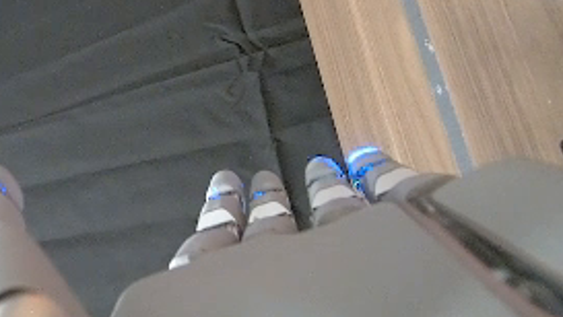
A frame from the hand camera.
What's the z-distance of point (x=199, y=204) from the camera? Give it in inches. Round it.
25
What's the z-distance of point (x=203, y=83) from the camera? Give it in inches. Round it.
26
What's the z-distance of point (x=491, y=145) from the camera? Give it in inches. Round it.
10
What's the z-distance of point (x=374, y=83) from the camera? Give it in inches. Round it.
15
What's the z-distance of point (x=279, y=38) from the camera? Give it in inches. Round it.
26
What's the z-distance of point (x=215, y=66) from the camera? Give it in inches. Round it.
26
